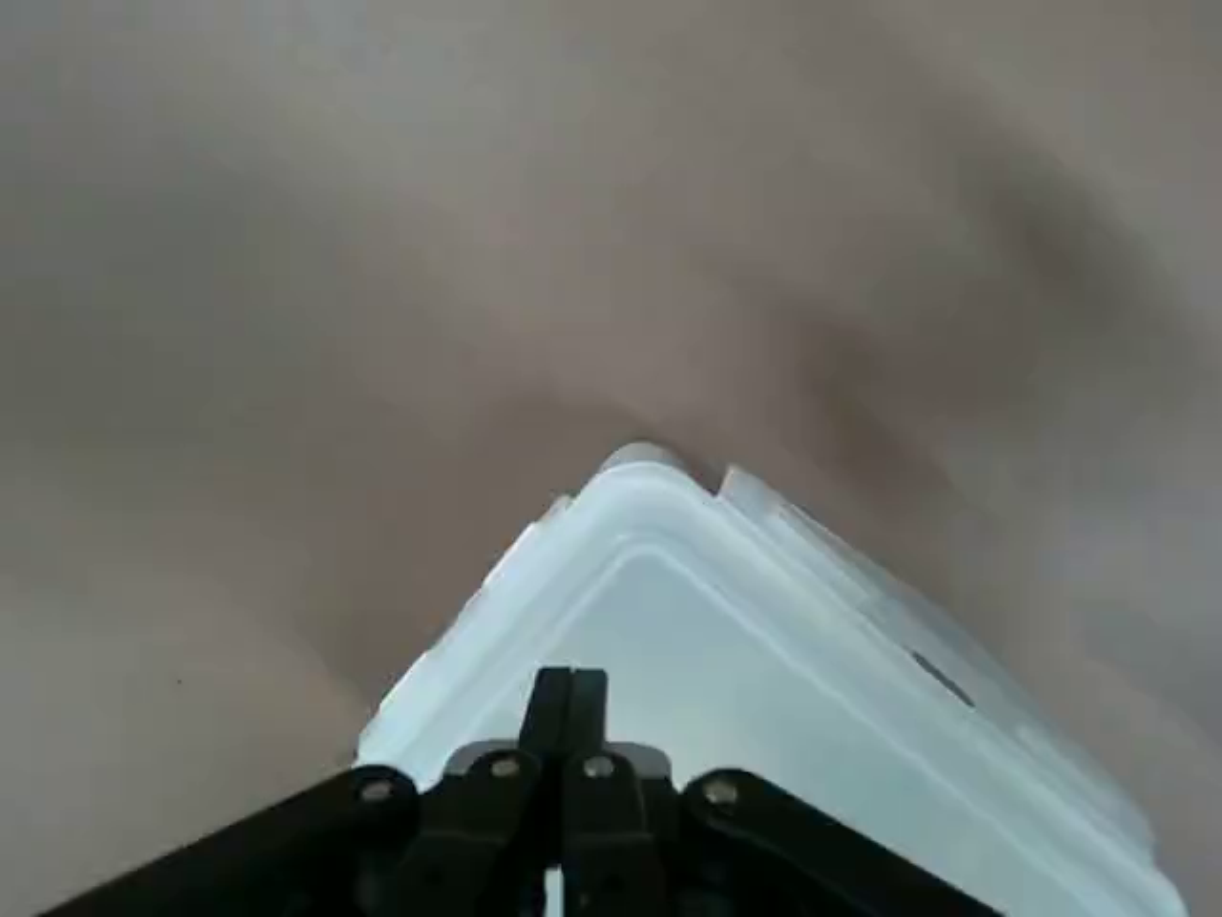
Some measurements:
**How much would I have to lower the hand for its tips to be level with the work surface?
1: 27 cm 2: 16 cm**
2

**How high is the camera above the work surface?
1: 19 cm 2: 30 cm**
2

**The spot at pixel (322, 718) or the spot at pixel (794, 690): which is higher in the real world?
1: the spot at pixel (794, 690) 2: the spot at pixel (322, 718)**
1

